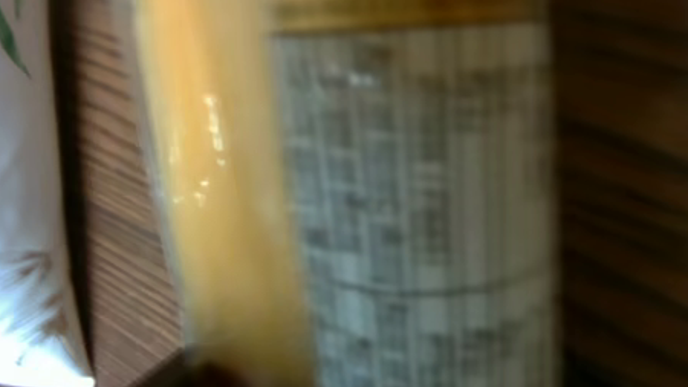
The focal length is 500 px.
- measured depth of the spot at pixel 54,54: 14 cm
- measured depth of the spot at pixel 103,269: 16 cm
- measured depth of the spot at pixel 123,22: 12 cm
- measured depth of the spot at pixel 561,273: 9 cm
- measured depth of the spot at pixel 612,357: 9 cm
- measured depth of the spot at pixel 71,22: 13 cm
- the spot at pixel 136,91 distance to camera: 13 cm
